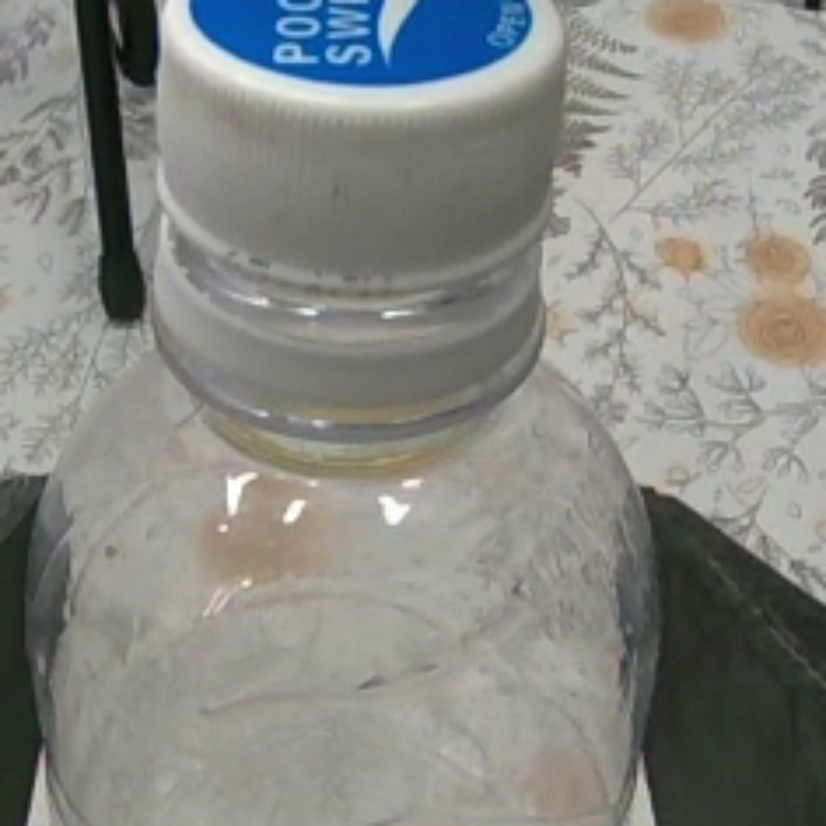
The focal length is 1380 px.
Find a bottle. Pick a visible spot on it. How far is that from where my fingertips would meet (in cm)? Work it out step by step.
Where the fingertips would meet: pixel (344, 518), depth ≈ 14.9 cm
Bottle: pixel (341, 582), depth ≈ 11.0 cm
Forward = object depth - fingertip depth = 11.0 - 14.9 = -3.9 cm
Right of the fingertips ≈ 0.0 cm
Down from the fingertips ≈ 0.0 cm
Total distance = √(forward² + right² + down²) = √((-3.9)² + 0.0² + 0.0²) = 3.9 cm
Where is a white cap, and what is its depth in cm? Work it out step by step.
Pixel: (358, 85)
Edges: (159, 105), (557, 130)
Apparent size = √((557 - 159)² + (130 - 105)²) = 399 px
Actual size ≈ 2.8 cm
Depth = focal length × actual size / apparent size = 1380 × 2.8 / 399 = 9.7 cm
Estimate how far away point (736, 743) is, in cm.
10.2
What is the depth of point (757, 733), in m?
0.097
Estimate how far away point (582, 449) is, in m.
0.123
